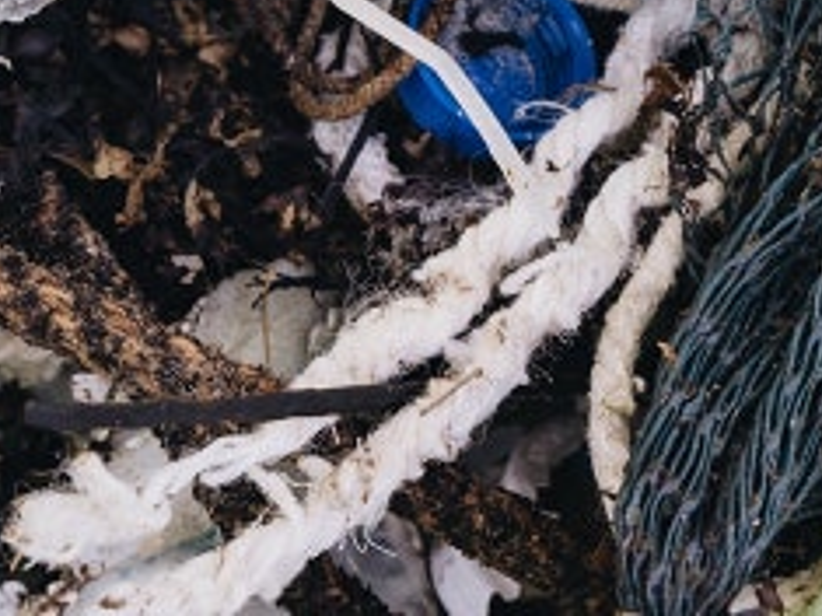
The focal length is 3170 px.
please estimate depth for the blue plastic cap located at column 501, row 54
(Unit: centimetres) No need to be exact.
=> 57 cm, roughly.
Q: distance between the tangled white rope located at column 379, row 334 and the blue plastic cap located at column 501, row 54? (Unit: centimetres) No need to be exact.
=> roughly 7 cm
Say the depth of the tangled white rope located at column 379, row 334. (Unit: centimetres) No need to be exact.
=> I'd estimate 53 cm.
